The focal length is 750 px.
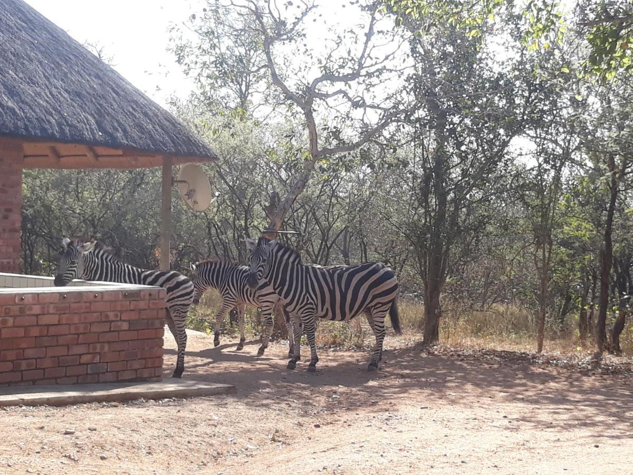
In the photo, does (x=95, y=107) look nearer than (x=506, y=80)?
Yes

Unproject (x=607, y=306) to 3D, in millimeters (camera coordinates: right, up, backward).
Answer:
(6224, -1470, -15930)

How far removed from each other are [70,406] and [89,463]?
166cm

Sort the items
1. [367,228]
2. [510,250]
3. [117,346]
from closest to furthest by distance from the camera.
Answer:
1. [117,346]
2. [510,250]
3. [367,228]

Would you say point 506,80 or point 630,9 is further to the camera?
point 506,80

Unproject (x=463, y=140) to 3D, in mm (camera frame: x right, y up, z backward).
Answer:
(2782, 1837, -14078)

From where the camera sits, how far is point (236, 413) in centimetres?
722

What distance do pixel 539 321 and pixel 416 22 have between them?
19.2ft

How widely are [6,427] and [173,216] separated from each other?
17.6 metres

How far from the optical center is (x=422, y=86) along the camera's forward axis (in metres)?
13.7

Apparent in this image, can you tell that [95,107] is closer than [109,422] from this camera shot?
No

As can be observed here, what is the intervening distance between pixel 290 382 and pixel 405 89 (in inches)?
257

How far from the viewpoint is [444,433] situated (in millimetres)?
6746

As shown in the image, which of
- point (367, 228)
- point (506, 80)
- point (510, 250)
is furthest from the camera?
point (367, 228)

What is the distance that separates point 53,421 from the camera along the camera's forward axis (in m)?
5.93

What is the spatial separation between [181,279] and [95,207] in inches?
575

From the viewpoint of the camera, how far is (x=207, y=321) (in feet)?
58.3

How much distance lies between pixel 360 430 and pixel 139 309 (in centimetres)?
274

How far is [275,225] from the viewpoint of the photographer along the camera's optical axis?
1395cm

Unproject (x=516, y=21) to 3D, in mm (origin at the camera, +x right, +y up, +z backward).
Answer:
(3696, 3979, -13773)

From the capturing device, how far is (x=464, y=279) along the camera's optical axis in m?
18.4

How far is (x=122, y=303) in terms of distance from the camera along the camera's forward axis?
7773 mm

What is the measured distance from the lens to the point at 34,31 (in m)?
12.5
